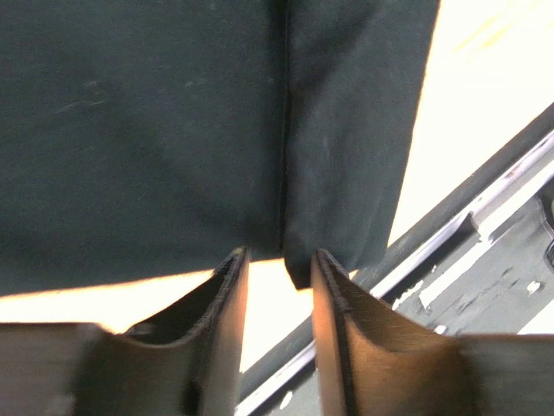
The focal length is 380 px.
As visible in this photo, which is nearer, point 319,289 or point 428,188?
point 319,289

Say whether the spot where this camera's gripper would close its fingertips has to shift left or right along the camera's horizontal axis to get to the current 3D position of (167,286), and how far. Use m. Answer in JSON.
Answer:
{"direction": "left", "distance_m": 0.052}

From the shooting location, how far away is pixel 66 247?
149 mm

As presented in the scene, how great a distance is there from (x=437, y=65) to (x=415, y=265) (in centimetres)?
12.1

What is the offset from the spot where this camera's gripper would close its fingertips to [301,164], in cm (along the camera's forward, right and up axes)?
(0.4, 0.8, 3.8)

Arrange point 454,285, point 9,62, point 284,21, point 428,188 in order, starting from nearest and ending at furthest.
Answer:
point 9,62
point 284,21
point 428,188
point 454,285

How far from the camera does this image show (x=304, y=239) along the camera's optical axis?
16.0 centimetres

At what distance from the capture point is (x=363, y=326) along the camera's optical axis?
0.075 meters

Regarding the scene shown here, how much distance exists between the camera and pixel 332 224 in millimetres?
162

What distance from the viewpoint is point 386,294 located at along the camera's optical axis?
23.5cm

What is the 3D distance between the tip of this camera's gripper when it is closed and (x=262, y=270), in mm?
42

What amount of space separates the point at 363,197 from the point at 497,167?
0.137 metres

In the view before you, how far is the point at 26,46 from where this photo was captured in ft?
0.392

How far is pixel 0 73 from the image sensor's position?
0.120m

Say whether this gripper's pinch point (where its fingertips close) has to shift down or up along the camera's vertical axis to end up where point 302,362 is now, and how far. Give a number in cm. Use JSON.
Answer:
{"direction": "down", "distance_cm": 7.2}

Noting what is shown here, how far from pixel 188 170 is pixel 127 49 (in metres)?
0.047

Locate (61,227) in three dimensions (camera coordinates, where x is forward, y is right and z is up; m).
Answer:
(0.144, -0.083, -0.008)

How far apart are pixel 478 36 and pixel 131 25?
163mm

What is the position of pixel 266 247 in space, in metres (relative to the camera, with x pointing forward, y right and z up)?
(0.172, -0.005, -0.018)

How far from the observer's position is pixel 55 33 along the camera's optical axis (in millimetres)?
121

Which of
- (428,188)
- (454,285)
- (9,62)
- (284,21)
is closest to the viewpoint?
(9,62)

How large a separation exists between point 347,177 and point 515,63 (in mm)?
125

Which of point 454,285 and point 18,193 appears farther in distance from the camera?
point 454,285

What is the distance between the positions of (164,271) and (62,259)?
4.0 cm

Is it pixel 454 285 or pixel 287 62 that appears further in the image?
pixel 454 285

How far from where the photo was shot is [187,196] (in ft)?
0.496

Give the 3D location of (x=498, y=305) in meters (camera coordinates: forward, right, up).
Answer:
(0.264, 0.159, -0.070)
